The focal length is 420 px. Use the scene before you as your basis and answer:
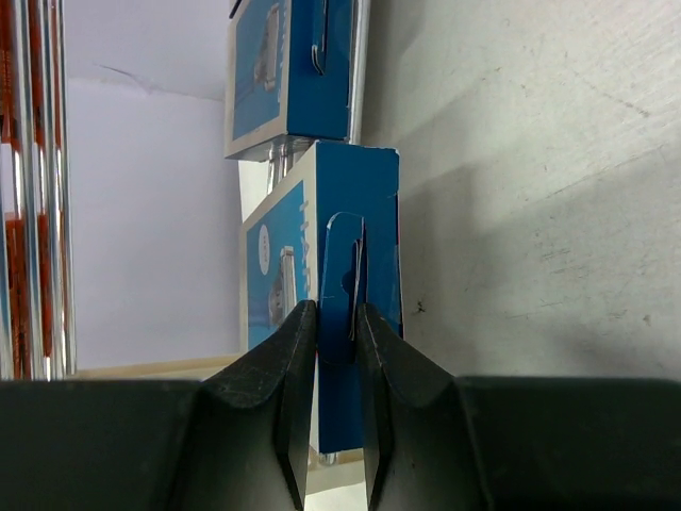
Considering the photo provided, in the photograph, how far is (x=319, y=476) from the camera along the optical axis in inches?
9.77

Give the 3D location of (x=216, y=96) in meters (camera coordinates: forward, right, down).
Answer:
(0.683, -0.199, -0.258)

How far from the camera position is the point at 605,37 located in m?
0.127

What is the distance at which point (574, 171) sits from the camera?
5.35 inches

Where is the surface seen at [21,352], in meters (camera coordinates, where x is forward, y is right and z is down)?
(0.224, -0.171, 0.053)

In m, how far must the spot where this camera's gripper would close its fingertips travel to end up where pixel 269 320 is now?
0.075

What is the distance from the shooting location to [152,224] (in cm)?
60.3

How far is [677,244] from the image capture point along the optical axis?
0.109 meters

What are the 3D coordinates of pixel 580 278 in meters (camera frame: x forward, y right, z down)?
(0.134, 0.078, 0.008)

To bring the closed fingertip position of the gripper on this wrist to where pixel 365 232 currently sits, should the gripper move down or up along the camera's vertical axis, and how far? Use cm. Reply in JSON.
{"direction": "up", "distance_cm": 2.6}

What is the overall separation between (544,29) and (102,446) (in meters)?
0.174

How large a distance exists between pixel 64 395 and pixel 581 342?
0.142 meters

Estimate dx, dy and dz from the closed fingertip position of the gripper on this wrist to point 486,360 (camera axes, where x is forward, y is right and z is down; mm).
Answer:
(22, 64, 25)

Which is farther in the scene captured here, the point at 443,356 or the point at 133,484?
the point at 443,356

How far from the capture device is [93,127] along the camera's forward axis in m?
0.602

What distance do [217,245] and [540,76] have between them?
0.549 meters

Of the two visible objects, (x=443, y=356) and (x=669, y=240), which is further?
(x=443, y=356)

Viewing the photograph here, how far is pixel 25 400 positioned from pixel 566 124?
156 mm

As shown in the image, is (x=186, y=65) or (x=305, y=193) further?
(x=186, y=65)

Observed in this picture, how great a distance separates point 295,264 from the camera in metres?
0.175

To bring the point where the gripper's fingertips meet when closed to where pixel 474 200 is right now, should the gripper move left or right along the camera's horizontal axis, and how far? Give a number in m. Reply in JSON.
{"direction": "right", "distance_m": 0.061}

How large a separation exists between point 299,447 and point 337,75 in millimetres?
182

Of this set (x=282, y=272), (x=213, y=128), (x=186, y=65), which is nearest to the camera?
(x=282, y=272)

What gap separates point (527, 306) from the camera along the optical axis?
153 mm

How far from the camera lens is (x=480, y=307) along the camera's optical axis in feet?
0.573

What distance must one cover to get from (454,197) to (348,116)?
7.2 centimetres

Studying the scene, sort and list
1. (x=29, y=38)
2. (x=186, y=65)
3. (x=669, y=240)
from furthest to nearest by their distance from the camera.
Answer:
(x=186, y=65)
(x=29, y=38)
(x=669, y=240)
